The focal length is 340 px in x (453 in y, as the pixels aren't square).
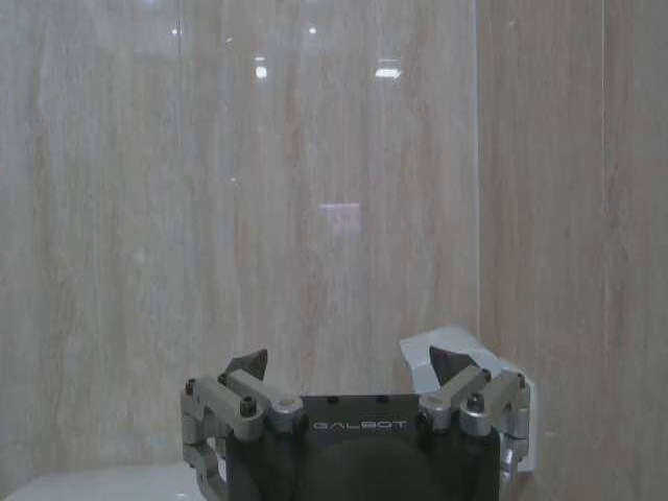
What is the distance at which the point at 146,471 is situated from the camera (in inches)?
18.52

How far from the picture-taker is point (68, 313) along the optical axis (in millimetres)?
523

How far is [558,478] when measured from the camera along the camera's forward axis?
1.320 ft

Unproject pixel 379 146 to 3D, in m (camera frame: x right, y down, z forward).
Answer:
(0.066, -0.129, 0.536)

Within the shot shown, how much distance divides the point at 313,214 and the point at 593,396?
388 mm

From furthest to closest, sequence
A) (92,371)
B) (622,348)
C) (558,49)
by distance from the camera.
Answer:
(92,371) → (558,49) → (622,348)

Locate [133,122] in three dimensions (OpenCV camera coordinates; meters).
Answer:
(-0.324, -0.157, 0.530)

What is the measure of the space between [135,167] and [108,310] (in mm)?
174

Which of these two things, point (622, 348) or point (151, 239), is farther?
point (151, 239)

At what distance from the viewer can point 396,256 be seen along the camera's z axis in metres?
0.529

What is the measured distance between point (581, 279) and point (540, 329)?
9.1cm

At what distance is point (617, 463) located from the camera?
0.318 metres

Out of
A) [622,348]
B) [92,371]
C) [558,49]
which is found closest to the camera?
[622,348]

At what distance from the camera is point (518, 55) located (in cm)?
45.6

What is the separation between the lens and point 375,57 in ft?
1.774

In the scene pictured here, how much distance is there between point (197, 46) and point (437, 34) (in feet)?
1.265

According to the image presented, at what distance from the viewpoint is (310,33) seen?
54.0cm

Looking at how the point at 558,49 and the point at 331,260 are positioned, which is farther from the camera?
the point at 331,260

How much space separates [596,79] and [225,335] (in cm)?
52.2

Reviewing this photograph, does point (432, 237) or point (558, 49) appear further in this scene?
point (432, 237)

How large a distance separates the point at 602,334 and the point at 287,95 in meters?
0.471

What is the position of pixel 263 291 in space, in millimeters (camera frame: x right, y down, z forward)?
(-116, 43, 528)

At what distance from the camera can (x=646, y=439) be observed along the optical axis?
0.288m
